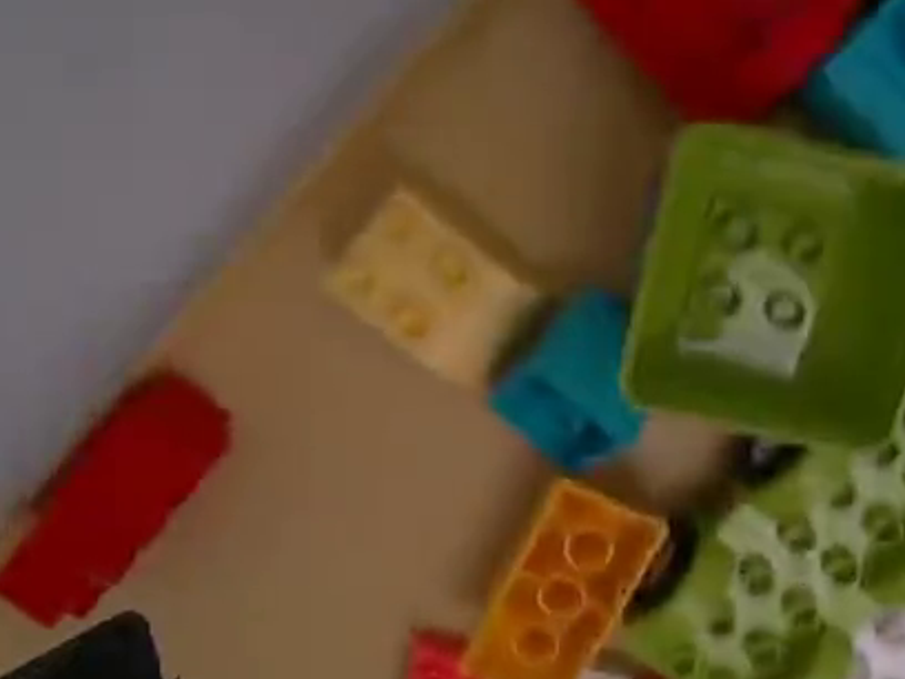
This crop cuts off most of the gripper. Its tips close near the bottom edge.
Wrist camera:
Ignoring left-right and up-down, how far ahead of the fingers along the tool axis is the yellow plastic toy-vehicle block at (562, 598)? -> about 11.1 centimetres
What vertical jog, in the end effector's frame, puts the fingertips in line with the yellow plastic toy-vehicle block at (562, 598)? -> down 9.2 centimetres
